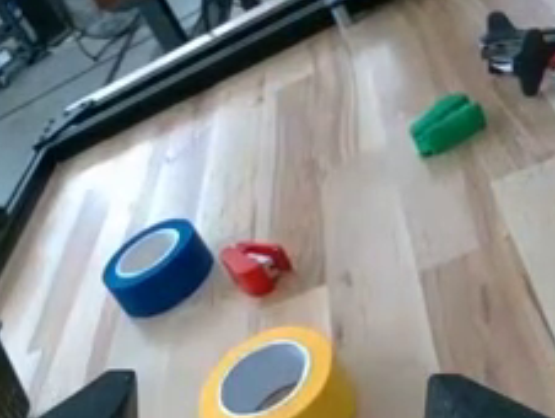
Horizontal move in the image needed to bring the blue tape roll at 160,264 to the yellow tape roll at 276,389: right.
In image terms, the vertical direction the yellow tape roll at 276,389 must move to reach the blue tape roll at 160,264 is up.
